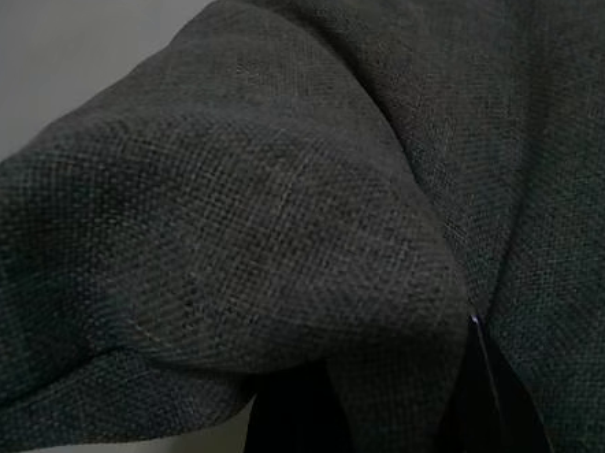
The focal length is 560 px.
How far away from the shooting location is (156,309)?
0.062m

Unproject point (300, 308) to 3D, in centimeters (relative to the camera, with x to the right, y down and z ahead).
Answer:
(0.0, 0.8, 5.9)

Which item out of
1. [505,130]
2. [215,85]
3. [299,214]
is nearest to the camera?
[299,214]

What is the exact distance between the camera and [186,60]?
0.096 m

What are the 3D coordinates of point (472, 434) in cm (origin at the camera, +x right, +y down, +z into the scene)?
(2.0, 2.4, 6.5)

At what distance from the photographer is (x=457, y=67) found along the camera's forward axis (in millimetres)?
110

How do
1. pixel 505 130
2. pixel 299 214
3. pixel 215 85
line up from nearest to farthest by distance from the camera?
pixel 299 214
pixel 215 85
pixel 505 130

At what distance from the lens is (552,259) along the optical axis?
91 mm

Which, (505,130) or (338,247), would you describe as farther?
(505,130)

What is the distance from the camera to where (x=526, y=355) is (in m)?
0.087

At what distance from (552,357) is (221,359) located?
0.052 meters

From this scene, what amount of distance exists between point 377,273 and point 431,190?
0.040 metres

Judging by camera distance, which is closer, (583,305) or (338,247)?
(338,247)

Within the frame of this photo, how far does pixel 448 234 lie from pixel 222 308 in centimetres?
4.8

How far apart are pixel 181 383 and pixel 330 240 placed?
0.027m

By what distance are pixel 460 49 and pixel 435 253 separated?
67 mm

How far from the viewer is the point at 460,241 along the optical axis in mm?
94

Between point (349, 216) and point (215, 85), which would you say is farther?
point (215, 85)

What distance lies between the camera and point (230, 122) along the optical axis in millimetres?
64

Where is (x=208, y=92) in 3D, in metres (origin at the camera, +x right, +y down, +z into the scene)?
(-0.013, -0.019, 0.079)

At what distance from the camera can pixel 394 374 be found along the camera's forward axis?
0.211ft

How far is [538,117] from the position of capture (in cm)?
10.6
